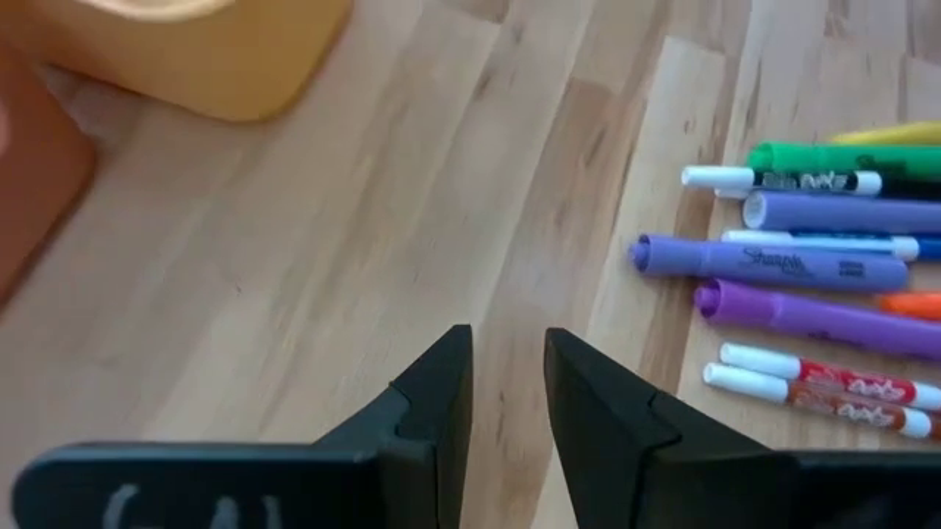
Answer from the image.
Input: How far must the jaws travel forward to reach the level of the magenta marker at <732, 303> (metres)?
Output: Around 0.089 metres.
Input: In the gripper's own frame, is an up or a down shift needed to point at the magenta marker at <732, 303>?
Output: Down.
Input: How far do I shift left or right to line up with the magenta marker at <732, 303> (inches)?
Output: 3.9 inches to the right.
